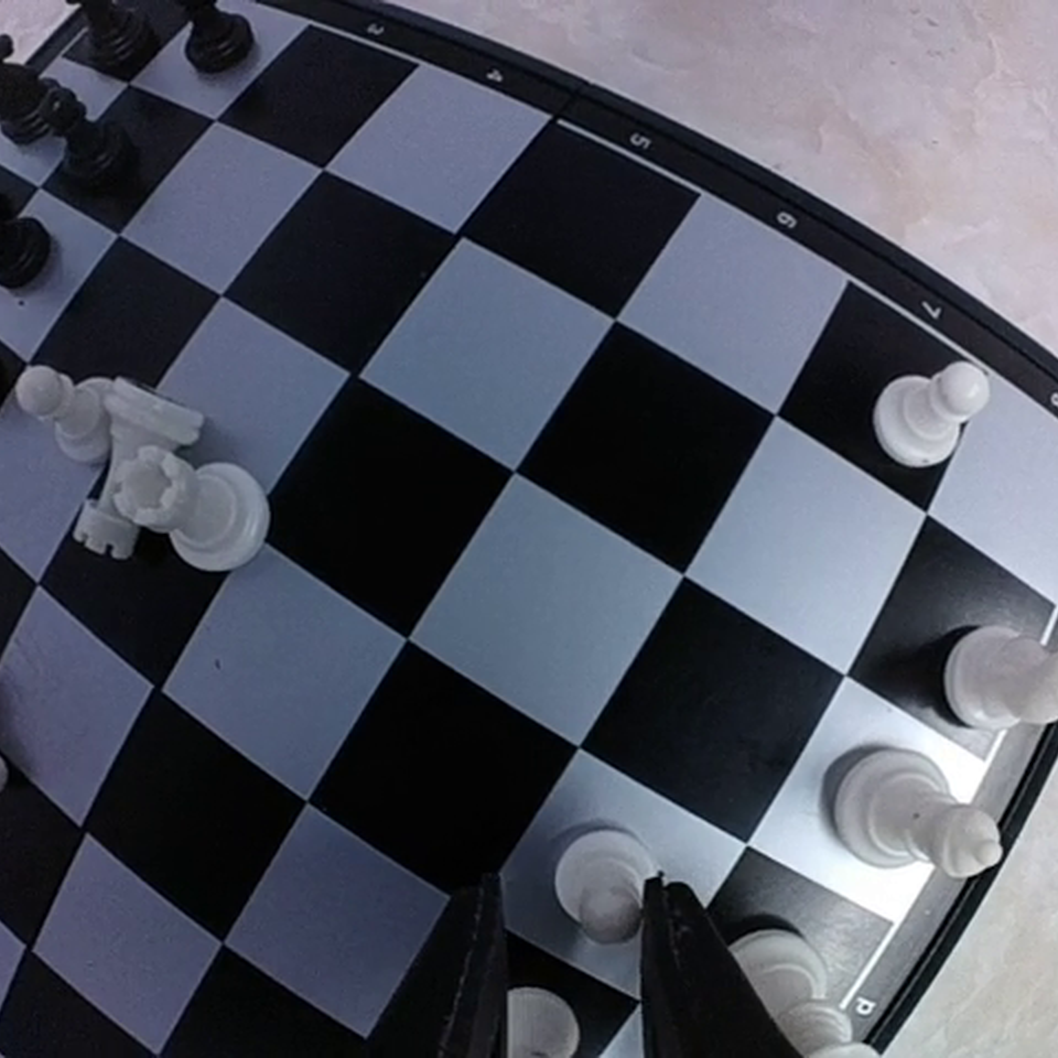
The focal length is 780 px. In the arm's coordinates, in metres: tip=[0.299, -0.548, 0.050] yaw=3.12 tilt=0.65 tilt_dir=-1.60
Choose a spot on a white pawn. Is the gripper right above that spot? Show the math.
White pawn: pixel (605, 865)
Spot straight below the gripper: (571, 886)
Gap right in the image: about 0.006 m
Gap up in the image: about 0.003 m
Image right, in the arm's axes = (cos(yaw), sin(yaw)) = (cos(3.12), sin(3.12)) = (-1.000, 0.022)
Image up, in the arm's axes = (-sin(yaw), cos(yaw)) = (-0.022, -1.000)
Move = gap right * image right + gap up * image up = 0.006 * (-1.000, 0.022) + 0.003 * (-0.022, -1.000) = (-0.006, -0.003) m
Goal = tip + move = (0.299, -0.548) + (-0.006, -0.003) = (0.293, -0.551) m
Distance to move = sqrt((-0.006)^2 + (-0.003)^2) = 0.007 m
Lined up (within 0.02 m)? 0.007 < 0.02, so yes
